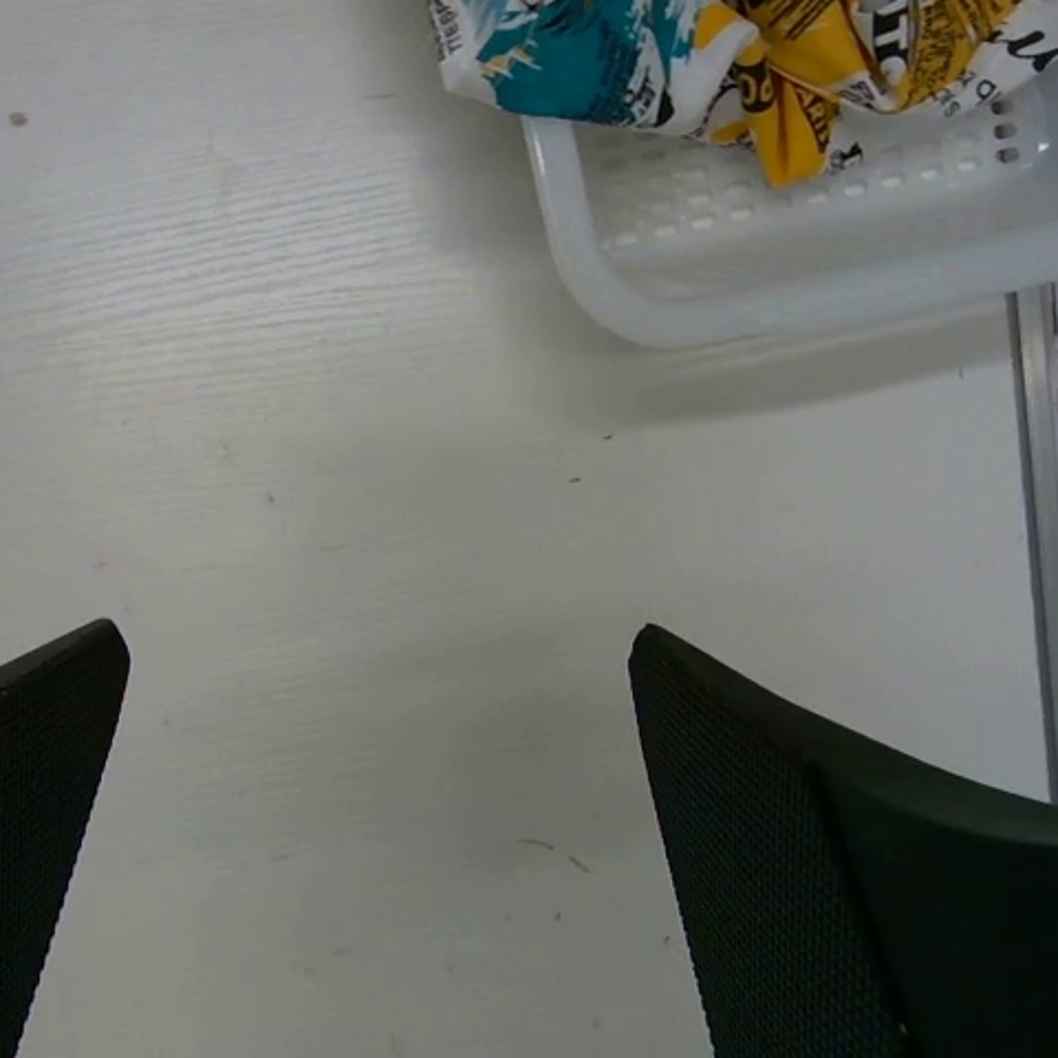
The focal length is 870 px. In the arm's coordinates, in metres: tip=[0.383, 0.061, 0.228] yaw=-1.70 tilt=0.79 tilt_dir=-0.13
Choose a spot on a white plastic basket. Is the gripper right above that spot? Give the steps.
White plastic basket: at (697, 309)
Spot straight below the gripper: (394, 530)
Gap right in the picture ≈ 0.091 m
Gap up in the picture ≈ 0.075 m
Picture right, in the arm's axes = (cos(yaw), sin(yaw)) = (cos(-1.70), sin(-1.70)) = (-0.129, -0.992)
Picture up, in the arm's axes = (-sin(yaw), cos(yaw)) = (0.992, -0.129)
Move = gap right × picture right + gap up × picture up = 0.091 × (-0.129, -0.992) + 0.075 × (0.992, -0.129) = (0.063, -0.100) m
Target = tip + move = (0.383, 0.061) + (0.063, -0.100) = (0.446, -0.039) m
Distance to move = √(0.063² + (-0.100)²) = 0.118 m
Lined up (within 0.02 m)? 0.118 ≥ 0.02, so no
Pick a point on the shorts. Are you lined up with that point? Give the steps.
Shorts: at (675, 54)
Spot straight below the gripper: (394, 530)
Gap right in the picture ≈ 0.090 m
Gap up in the picture ≈ 0.160 m
Picture right, in the arm's axes = (cos(yaw), sin(yaw)) = (cos(-1.70), sin(-1.70)) = (-0.129, -0.992)
Picture up, in the arm's axes = (-sin(yaw), cos(yaw)) = (0.992, -0.129)
Move = gap right × picture right + gap up × picture up = 0.090 × (-0.129, -0.992) + 0.160 × (0.992, -0.129) = (0.147, -0.110) m
Target = tip + move = (0.383, 0.061) + (0.147, -0.110) = (0.530, -0.049) m
Distance to move = √(0.147² + (-0.110)²) = 0.184 m
Lined up (within 0.02 m)? 0.184 ≥ 0.02, so no
